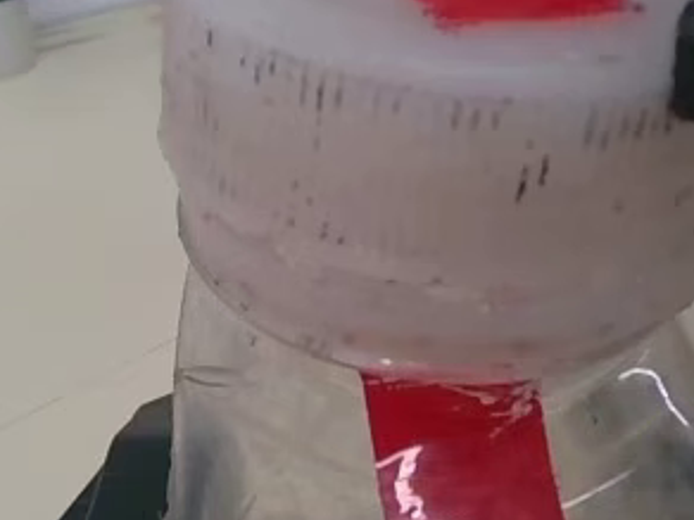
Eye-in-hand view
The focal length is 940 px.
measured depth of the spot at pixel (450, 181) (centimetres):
5.3
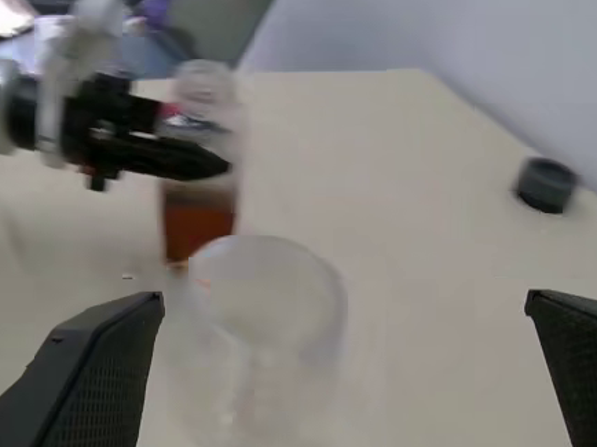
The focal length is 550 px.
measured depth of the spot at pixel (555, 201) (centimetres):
58.7
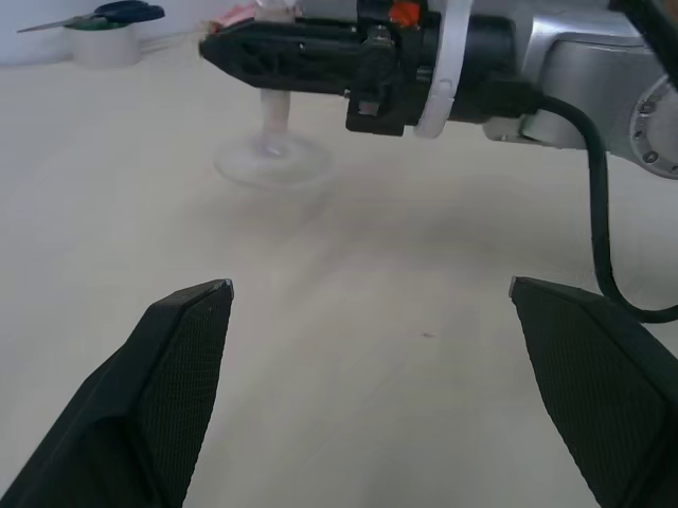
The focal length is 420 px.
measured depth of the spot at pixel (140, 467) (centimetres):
6.0
